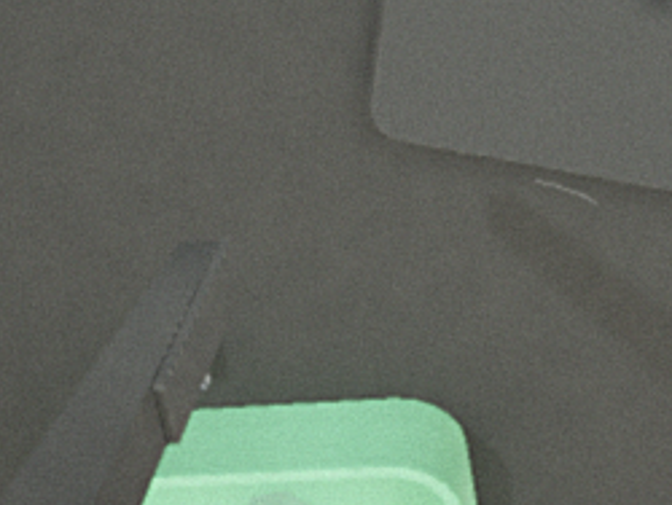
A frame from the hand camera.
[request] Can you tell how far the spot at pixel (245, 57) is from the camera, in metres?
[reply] 0.22
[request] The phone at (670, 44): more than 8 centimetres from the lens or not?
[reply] yes
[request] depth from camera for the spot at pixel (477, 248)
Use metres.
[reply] 0.25
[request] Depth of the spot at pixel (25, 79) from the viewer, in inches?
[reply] 9
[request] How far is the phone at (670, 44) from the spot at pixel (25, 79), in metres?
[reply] 0.18
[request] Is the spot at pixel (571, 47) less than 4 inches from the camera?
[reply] no
